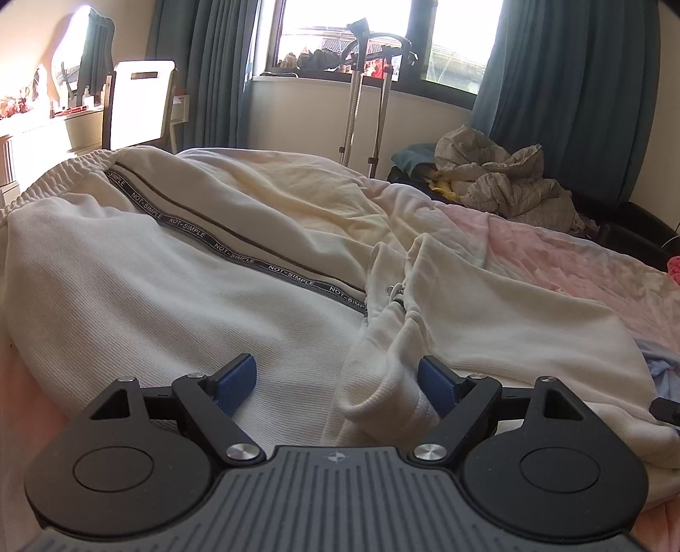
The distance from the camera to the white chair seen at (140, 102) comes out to 88.1 centimeters.
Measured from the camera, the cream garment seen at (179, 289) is 16.9 centimeters away.
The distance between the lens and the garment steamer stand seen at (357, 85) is 112.4 centimeters.
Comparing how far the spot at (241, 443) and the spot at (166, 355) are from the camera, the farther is the spot at (166, 355).
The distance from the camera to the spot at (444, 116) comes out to 141.9 centimeters.
